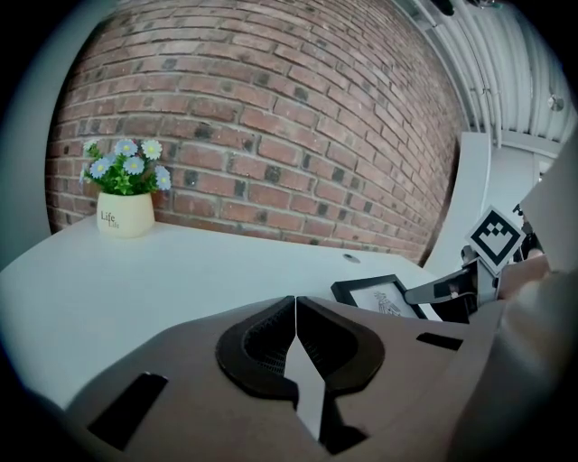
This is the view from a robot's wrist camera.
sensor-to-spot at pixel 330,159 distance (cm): 35.8
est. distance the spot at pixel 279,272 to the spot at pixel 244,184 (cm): 22.0
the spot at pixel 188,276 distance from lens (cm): 17.0
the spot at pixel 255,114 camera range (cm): 25.7
